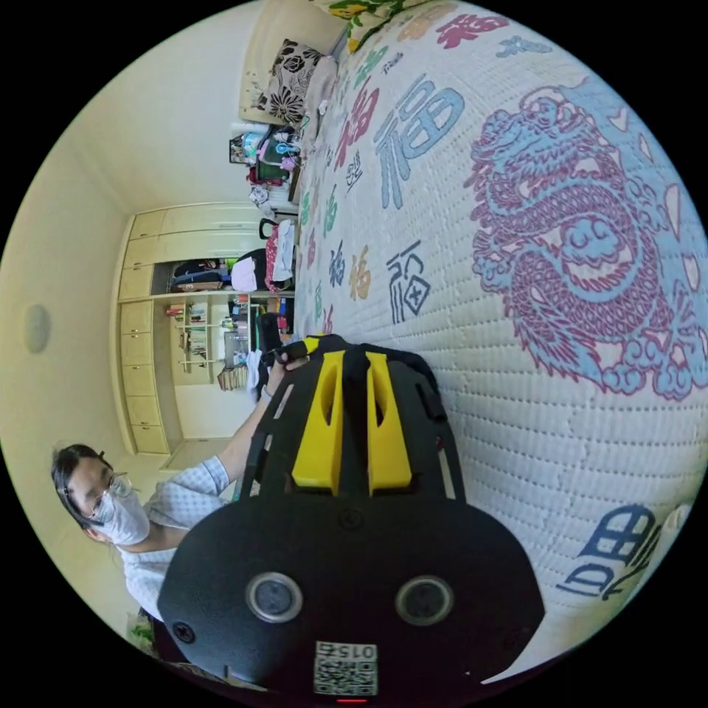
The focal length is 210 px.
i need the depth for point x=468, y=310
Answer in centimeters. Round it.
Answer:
10 centimeters
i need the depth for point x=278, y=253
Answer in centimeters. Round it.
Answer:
139 centimeters
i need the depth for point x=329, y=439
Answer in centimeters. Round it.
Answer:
7 centimeters
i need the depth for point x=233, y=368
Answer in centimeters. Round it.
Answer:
231 centimeters
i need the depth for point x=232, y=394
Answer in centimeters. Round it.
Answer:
270 centimeters
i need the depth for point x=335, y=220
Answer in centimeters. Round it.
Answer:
32 centimeters
